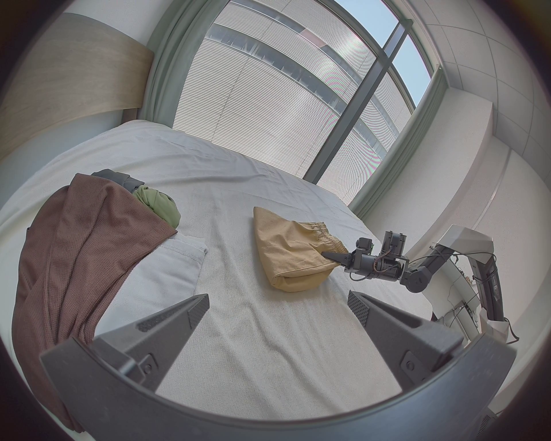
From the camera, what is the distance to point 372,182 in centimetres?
160.6

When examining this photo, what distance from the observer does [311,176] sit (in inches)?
59.03

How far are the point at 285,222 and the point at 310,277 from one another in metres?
0.19

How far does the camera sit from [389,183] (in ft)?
5.49

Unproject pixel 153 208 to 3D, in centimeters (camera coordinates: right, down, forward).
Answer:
(-23.4, -2.5, 23.6)

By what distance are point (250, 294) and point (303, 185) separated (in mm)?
1043

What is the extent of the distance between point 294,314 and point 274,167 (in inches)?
44.20

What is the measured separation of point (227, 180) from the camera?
564 mm

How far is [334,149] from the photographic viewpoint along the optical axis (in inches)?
51.91

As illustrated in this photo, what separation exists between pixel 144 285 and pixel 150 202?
16.4 cm

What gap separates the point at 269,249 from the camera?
0.33m

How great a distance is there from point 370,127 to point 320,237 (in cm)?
159.0

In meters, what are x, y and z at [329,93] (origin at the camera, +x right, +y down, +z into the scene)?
(0.489, -1.163, 1.054)

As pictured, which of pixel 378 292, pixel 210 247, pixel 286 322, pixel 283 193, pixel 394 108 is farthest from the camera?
pixel 394 108

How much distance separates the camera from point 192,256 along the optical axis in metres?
0.24

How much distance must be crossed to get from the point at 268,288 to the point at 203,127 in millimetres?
1201

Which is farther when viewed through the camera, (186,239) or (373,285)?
(373,285)

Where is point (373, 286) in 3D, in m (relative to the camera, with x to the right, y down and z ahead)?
(0.369, 0.248, 0.473)

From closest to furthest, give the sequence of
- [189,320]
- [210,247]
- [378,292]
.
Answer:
[189,320], [210,247], [378,292]

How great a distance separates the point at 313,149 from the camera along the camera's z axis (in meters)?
1.38

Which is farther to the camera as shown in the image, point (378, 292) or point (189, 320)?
point (378, 292)

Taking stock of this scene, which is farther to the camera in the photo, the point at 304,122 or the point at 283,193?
the point at 304,122

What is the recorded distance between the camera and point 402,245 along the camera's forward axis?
293 millimetres
